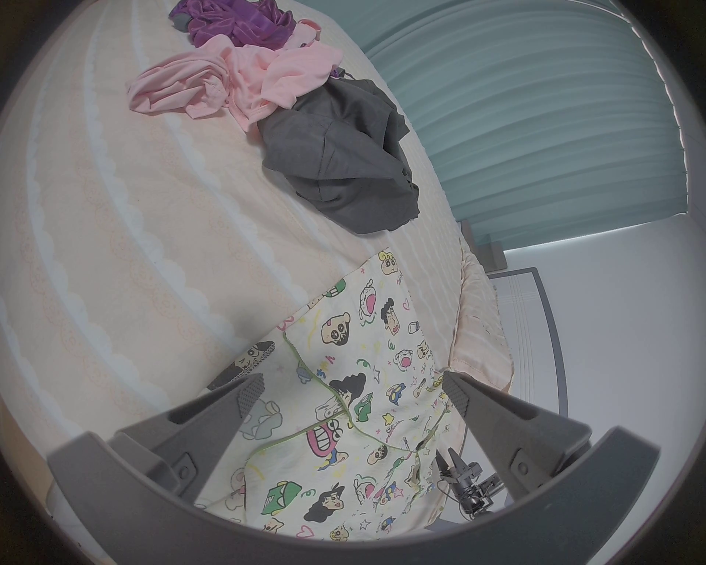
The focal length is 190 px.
Which object lies further away from the lens, the point at (x=267, y=181) or the point at (x=478, y=156)? Use a full sentence.
Of the pair the point at (x=267, y=181) and the point at (x=478, y=156), the one farther out is the point at (x=478, y=156).
Which object lies further away from the lens, the point at (x=433, y=221) or the point at (x=381, y=198)? Use a full sentence.
Of the pair the point at (x=433, y=221) and the point at (x=381, y=198), the one farther out is the point at (x=433, y=221).
Which object lies further away from the lens, the point at (x=281, y=442) or the point at (x=382, y=219)? Use a full sentence.
Of the pair the point at (x=281, y=442) and the point at (x=382, y=219), the one farther out is the point at (x=382, y=219).
Compute the depth of the point at (x=515, y=236) in camera coordinates. Measure in cm. Answer in a sentence.
The distance from the camera to the point at (x=515, y=236) comes out to 123.0 cm.
